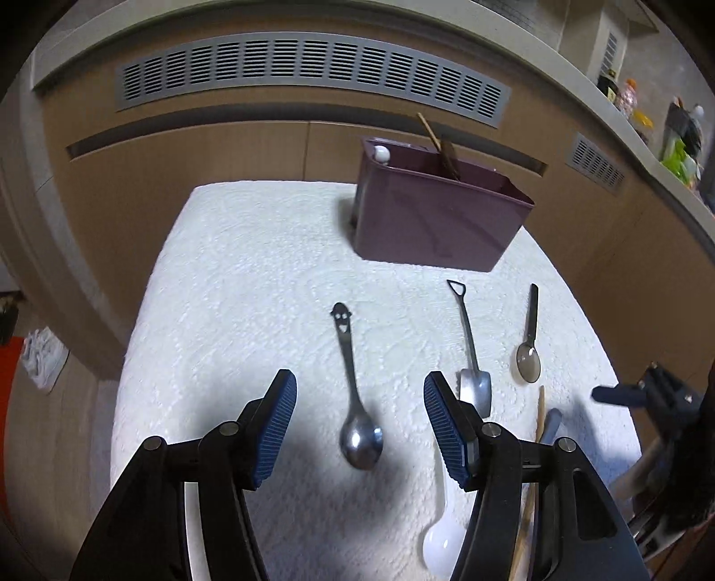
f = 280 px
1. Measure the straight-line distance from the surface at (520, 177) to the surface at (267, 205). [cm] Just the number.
44.2
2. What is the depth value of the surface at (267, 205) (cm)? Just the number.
31.5
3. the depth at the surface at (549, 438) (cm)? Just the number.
18.0
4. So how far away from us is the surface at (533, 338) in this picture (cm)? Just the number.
24.7
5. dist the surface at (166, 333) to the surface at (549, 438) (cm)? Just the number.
34.3
